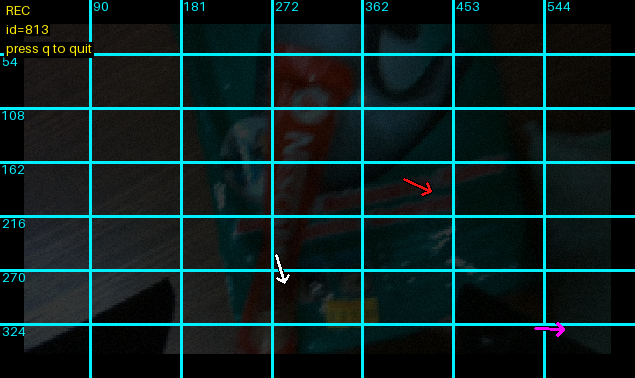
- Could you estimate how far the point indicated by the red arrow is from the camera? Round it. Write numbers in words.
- Thirteen centimetres
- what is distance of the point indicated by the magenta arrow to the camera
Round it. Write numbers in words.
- Fifteen centimetres
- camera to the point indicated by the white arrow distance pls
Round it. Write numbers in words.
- Thirteen centimetres
